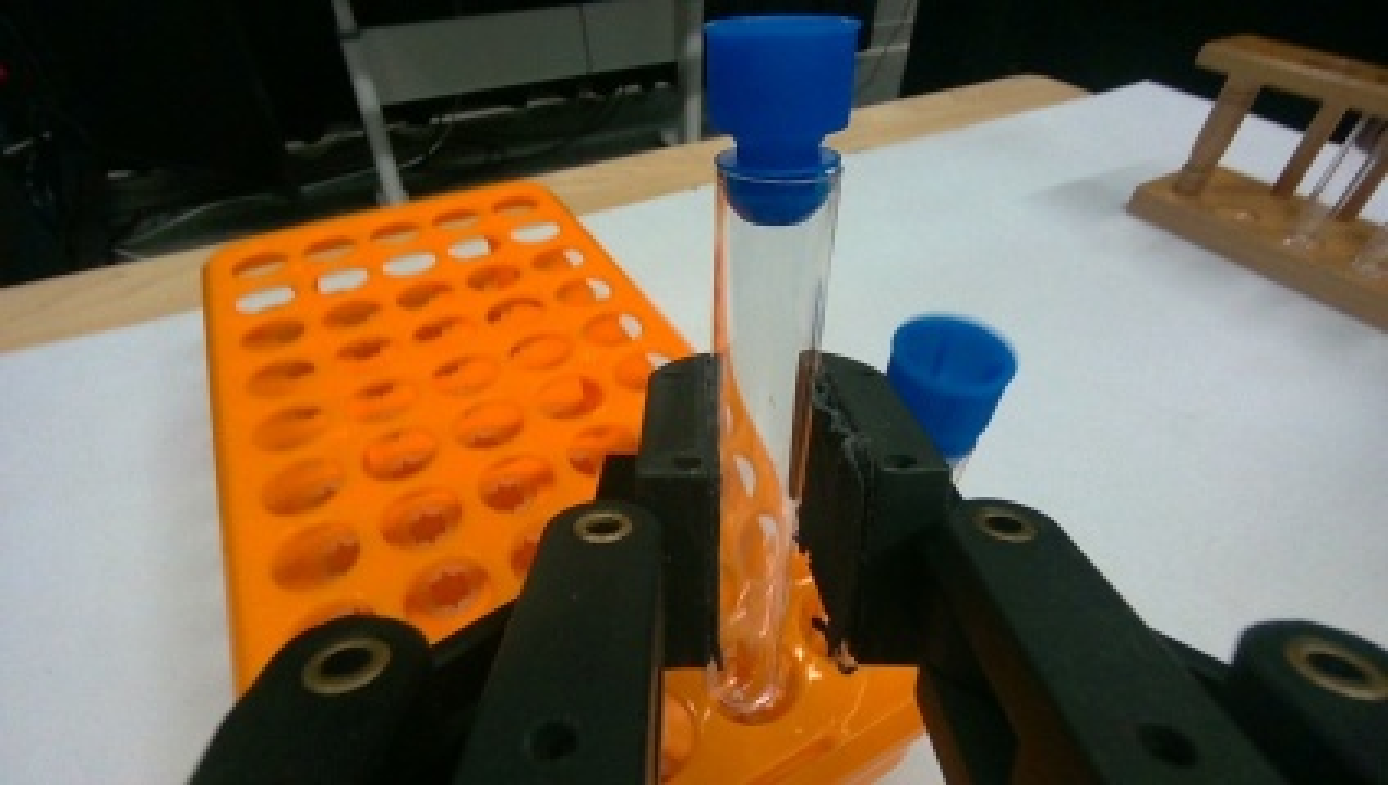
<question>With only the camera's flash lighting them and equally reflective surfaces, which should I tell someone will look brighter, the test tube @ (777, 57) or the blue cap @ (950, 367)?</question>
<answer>the test tube</answer>
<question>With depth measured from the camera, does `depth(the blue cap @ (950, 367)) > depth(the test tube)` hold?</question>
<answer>yes</answer>
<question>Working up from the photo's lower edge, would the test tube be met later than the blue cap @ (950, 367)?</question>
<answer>yes</answer>
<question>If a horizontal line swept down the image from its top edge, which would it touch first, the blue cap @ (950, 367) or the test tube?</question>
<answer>the test tube</answer>
